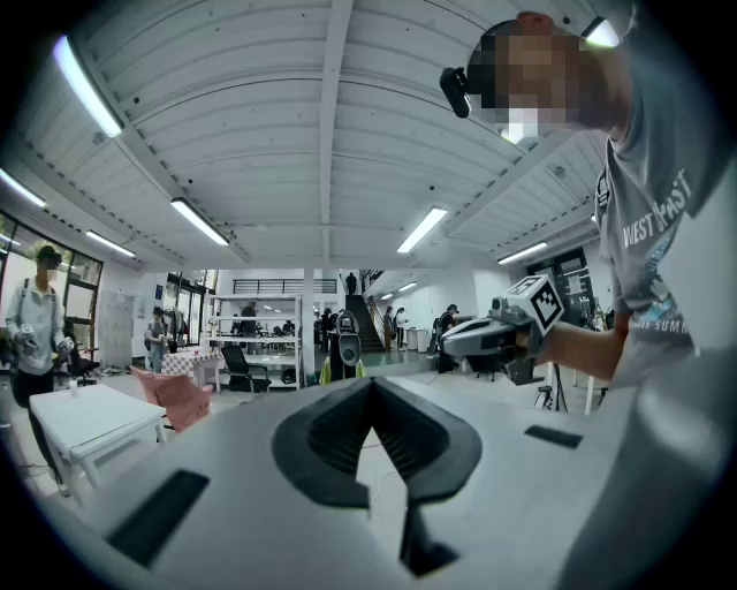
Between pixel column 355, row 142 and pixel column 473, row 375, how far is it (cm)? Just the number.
423.3
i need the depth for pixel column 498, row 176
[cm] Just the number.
151.3
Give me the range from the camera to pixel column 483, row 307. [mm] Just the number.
3431
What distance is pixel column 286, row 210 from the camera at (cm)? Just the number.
209.4
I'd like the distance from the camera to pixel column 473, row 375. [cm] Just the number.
313.0
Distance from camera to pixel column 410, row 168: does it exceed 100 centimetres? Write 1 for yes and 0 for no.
1
